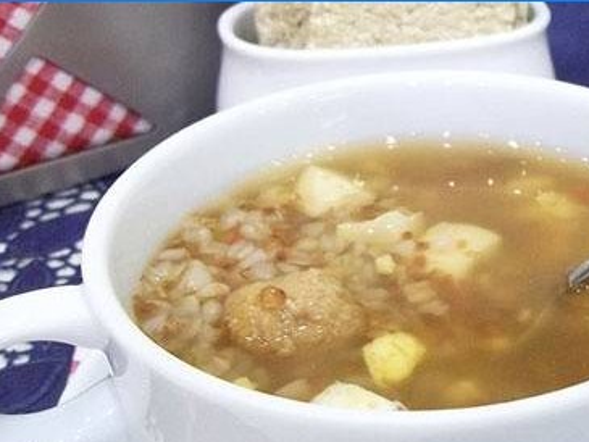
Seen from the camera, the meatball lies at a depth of 11.2 inches.
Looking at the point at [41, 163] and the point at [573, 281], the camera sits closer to the point at [573, 281].
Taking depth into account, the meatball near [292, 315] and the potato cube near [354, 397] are 1.1 inches apart.
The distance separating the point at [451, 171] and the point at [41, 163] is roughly 5.9 inches.
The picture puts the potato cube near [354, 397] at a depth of 10.3 inches.
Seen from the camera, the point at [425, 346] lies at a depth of 11.0 inches.
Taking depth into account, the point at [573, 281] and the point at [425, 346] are 1.2 inches apart.
